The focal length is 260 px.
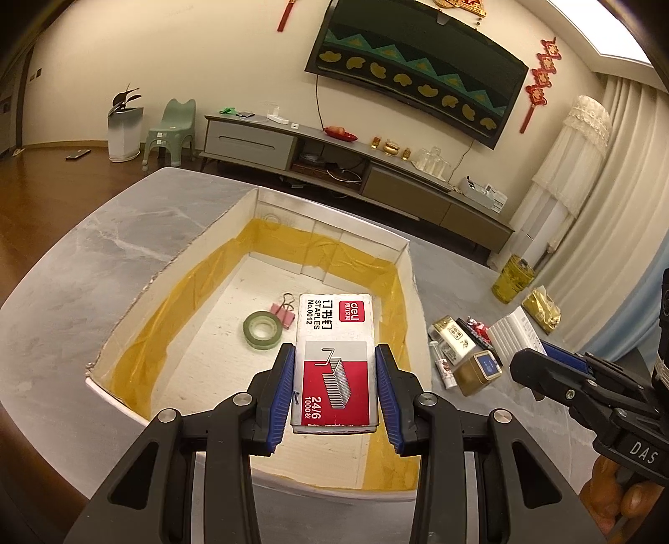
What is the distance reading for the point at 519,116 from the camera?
4.176 ft

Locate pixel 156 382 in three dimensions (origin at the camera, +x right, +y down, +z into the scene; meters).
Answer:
(-0.173, 0.096, 0.193)

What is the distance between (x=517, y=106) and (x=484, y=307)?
6.247ft

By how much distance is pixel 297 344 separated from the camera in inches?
4.64

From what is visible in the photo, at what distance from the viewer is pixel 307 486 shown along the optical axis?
0.102 metres

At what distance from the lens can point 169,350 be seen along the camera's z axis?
8.37 inches

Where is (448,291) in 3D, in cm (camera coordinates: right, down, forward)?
(24.5, 1.7, 51.4)

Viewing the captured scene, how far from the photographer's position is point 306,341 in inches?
4.67

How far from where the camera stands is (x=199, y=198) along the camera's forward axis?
484 millimetres

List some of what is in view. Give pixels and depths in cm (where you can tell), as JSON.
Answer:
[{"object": "pink binder clip", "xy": [283, 314], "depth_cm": 32.2}, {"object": "grey marble-look table", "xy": [75, 268]}]

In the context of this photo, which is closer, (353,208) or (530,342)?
(530,342)

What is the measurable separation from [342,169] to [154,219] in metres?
1.522

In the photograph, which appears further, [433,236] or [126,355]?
[433,236]

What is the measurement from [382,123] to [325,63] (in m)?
0.589

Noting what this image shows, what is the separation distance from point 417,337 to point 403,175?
57.54 inches

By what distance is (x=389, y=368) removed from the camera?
3.89 inches

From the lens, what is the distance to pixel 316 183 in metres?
1.534

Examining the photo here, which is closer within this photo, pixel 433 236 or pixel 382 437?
pixel 382 437
